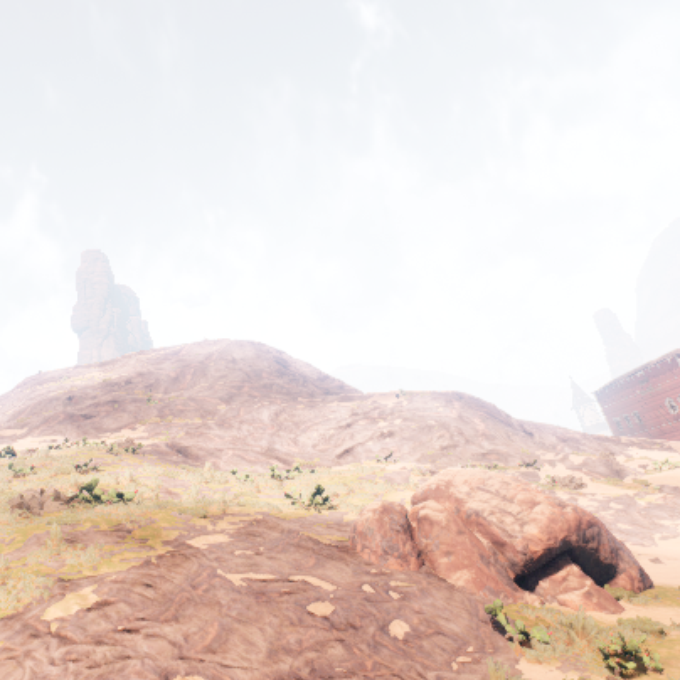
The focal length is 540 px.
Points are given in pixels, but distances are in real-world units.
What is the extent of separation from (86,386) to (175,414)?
33.1 feet

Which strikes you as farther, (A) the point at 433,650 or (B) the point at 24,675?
(A) the point at 433,650

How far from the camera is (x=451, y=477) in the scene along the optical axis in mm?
12837

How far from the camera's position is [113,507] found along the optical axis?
10090mm

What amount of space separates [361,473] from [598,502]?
8.64m

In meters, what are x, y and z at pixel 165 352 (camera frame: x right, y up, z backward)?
(-17.62, -1.47, -51.93)

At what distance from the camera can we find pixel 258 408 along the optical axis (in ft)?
113

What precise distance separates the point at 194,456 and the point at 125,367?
24.5 m

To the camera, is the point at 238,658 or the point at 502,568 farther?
the point at 502,568

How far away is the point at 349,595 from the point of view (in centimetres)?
850

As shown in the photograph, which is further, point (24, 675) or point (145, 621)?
point (145, 621)

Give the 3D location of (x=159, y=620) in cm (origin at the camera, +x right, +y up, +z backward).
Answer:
(-230, -352, -666)

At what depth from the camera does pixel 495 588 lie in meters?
10.1

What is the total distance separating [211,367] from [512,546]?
3669 cm

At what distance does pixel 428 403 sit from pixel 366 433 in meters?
6.63

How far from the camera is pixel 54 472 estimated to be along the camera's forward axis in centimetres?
1422

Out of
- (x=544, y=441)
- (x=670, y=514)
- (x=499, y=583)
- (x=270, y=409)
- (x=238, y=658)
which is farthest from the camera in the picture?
(x=544, y=441)

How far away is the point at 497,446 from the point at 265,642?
2548 cm

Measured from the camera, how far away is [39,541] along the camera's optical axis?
836 cm

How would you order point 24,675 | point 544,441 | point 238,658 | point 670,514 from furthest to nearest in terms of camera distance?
point 544,441
point 670,514
point 238,658
point 24,675

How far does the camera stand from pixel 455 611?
903 cm

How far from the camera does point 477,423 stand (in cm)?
3333

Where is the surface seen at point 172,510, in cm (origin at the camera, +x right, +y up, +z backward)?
(-349, -354, -1086)
